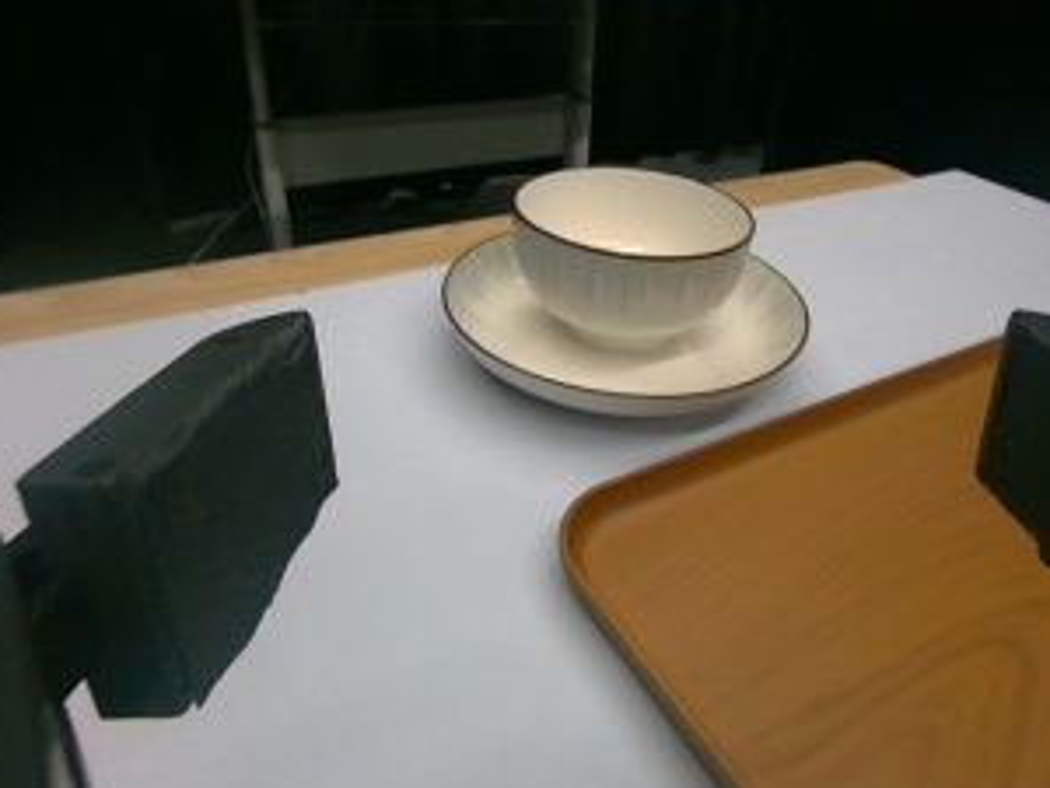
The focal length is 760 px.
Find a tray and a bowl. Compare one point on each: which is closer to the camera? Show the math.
Tray: pixel (845, 625), depth ≈ 25.4 cm
Bowl: pixel (617, 211), depth ≈ 41.1 cm
Comparison: 25.4 < 41.1
Answer: tray
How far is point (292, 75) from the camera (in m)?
1.759
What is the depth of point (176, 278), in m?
0.458
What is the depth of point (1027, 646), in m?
0.251
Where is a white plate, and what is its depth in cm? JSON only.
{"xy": [565, 362], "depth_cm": 37.4}
